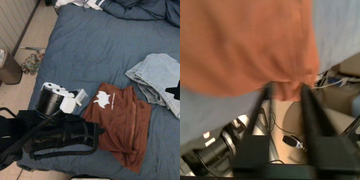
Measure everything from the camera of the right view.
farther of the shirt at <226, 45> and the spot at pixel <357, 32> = The spot at pixel <357, 32>.
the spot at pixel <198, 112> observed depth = 25 cm.
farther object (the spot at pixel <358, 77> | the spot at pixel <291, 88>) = The spot at pixel <358, 77>.
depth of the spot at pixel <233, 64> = 21 cm.
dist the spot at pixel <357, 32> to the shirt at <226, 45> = 50 cm.
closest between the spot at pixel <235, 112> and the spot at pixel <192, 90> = The spot at pixel <192, 90>.
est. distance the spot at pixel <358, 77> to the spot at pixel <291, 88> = 128 cm.
